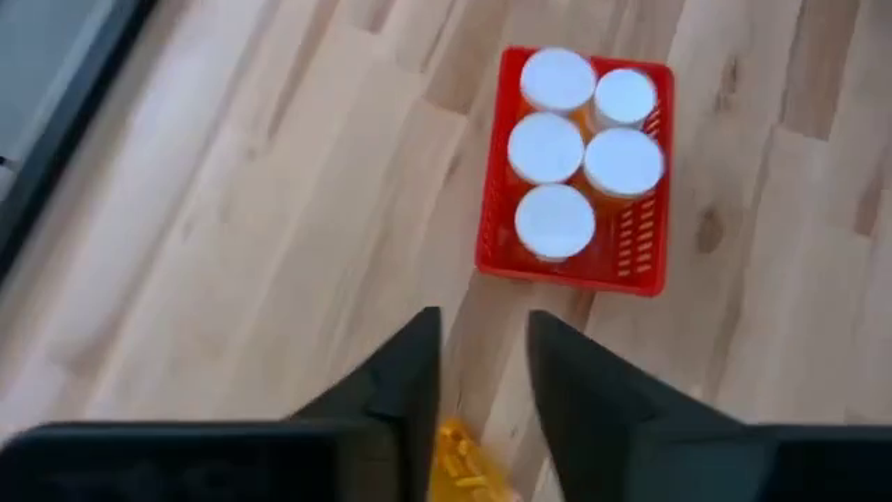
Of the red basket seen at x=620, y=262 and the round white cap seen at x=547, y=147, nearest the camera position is the round white cap.
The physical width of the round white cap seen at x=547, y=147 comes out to four centimetres.
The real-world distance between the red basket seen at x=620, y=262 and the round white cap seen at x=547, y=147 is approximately ten centimetres.
